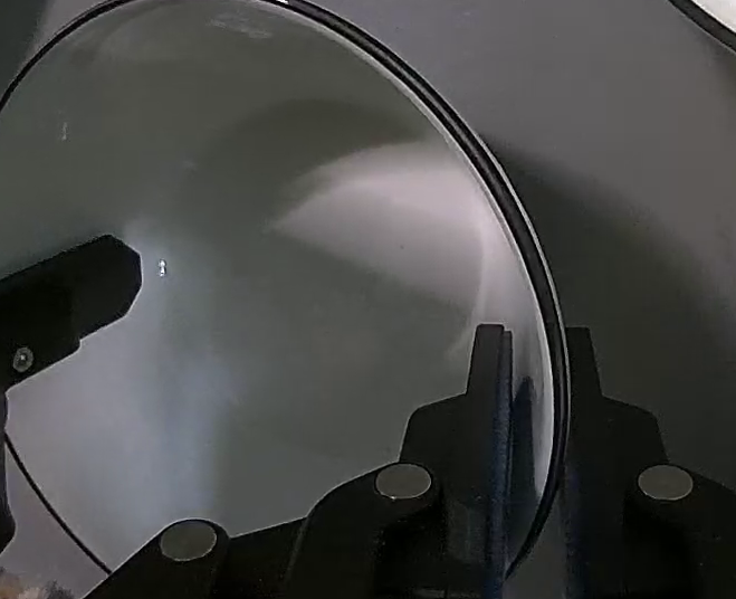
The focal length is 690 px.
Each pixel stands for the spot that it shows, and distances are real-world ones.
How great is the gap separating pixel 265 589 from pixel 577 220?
9.9 cm

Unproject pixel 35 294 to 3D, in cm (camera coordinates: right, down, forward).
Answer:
(-5.8, 0.1, 11.0)

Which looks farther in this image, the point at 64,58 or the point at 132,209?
the point at 132,209

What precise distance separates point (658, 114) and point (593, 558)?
0.09 m

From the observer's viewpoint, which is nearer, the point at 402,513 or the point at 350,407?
the point at 402,513

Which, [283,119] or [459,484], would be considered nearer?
[459,484]

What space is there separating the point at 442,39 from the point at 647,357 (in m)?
0.08

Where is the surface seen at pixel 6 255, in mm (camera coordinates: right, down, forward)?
(-67, -5, 114)

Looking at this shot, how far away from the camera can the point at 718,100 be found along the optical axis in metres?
0.12

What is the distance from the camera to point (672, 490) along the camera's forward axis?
0.07 m

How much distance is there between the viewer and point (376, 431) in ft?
0.48

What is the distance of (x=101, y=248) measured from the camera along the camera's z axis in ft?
0.41

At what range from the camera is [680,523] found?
0.225 ft

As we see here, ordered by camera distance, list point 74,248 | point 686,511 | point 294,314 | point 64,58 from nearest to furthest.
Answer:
point 686,511 → point 64,58 → point 74,248 → point 294,314

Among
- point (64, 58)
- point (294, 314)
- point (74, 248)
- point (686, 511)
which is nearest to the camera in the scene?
point (686, 511)

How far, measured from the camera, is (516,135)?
0.14m

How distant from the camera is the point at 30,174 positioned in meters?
0.11

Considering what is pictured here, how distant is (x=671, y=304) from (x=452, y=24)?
7.6 centimetres

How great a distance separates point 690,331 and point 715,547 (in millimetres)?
82

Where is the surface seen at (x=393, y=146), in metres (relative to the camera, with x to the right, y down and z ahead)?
(0.005, -0.029, 0.128)

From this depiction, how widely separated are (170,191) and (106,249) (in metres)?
0.02

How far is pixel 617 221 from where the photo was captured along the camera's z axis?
0.14 m

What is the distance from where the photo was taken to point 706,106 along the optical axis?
0.403ft
